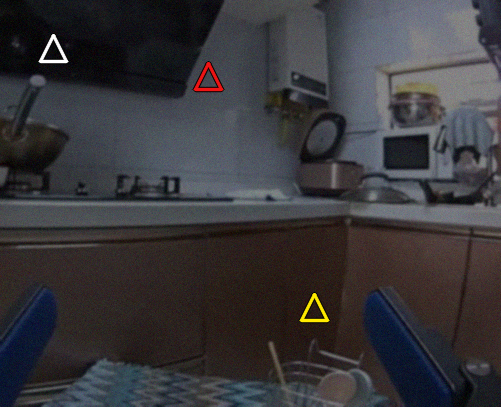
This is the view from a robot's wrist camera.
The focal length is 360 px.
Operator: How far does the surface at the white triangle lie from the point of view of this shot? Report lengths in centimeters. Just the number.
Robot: 93.6
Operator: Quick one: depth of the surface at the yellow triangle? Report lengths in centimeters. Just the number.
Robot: 115.3
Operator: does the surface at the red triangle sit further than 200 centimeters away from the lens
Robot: no
